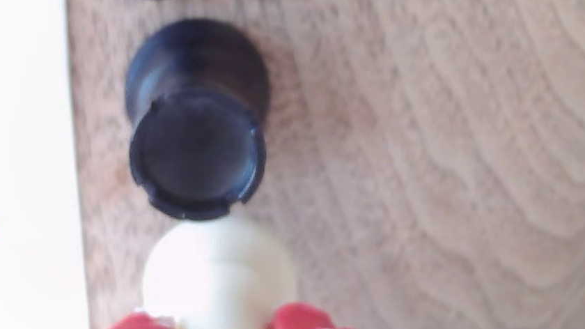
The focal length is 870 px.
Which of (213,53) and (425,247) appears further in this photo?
(425,247)

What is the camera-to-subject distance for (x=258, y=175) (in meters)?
0.097

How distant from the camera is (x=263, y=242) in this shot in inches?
4.72

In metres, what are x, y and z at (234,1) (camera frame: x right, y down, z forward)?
(-0.008, -0.024, 0.123)

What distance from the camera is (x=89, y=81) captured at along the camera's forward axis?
0.406ft

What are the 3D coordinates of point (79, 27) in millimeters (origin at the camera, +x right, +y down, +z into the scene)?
(-31, -20, 121)

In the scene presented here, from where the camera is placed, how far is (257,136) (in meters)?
0.096

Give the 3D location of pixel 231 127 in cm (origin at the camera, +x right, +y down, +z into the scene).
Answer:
(-0.7, -0.4, 9.6)

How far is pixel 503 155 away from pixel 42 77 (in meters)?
0.072

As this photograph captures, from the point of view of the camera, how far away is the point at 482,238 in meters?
0.137

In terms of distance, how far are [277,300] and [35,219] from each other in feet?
0.137

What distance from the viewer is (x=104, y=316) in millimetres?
134

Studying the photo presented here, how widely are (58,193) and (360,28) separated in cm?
5.2

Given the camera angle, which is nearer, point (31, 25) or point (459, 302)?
point (31, 25)

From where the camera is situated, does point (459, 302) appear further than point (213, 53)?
Yes

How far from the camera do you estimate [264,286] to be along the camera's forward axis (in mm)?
112

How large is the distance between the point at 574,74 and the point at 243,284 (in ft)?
0.207

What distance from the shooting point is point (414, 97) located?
0.129m

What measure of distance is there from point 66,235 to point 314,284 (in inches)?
1.57

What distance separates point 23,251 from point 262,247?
39 mm

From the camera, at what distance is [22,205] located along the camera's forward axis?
127mm
